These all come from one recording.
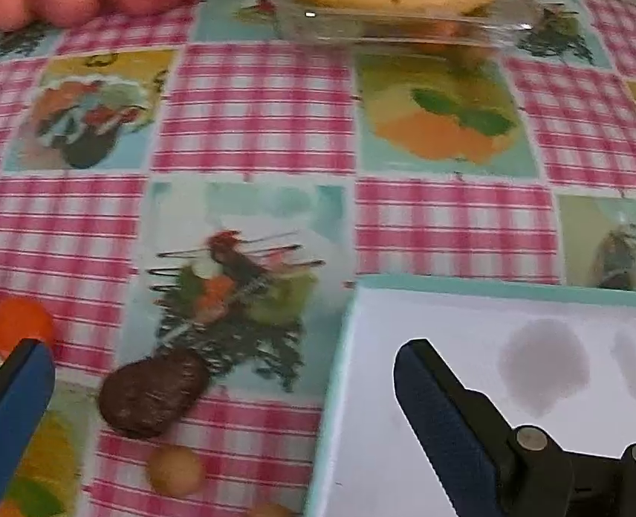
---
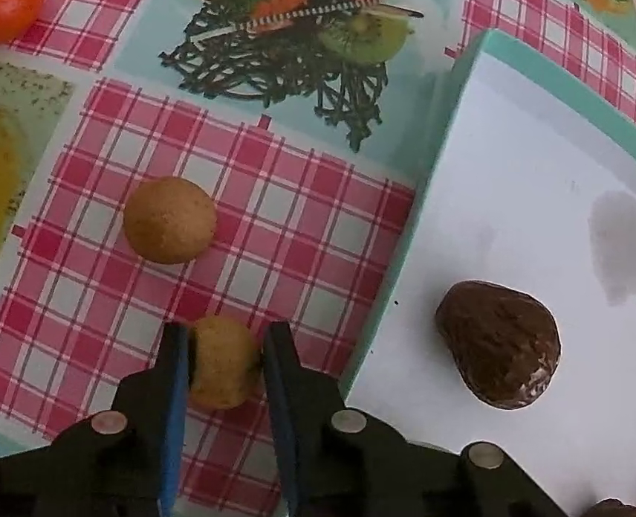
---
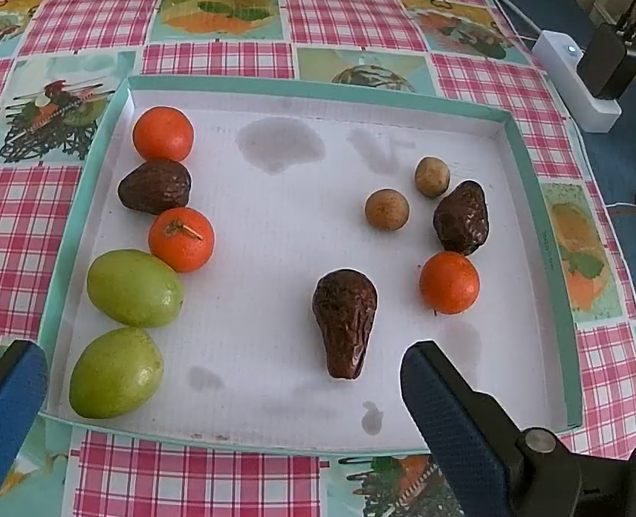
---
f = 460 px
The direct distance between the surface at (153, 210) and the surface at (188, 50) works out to 16 centimeters.
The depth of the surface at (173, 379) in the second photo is 9 centimeters.
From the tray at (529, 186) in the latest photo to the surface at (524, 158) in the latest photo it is 2 centimeters.
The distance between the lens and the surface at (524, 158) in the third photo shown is 30 centimeters.
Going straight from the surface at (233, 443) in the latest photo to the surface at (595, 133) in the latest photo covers 41 centimeters.
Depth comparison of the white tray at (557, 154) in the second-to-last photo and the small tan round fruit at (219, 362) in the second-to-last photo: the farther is the white tray.
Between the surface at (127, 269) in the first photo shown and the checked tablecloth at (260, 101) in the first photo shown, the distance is 14 centimeters.
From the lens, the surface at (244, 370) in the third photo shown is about 23 centimeters away.
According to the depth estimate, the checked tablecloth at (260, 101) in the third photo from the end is 28 centimeters from the camera.
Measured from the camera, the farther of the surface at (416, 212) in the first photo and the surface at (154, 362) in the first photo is the surface at (416, 212) in the first photo.
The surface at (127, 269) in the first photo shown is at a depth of 24 centimeters.
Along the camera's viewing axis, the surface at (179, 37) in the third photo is 33 centimeters out.
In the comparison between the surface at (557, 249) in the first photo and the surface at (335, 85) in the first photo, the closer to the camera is the surface at (557, 249) in the first photo.
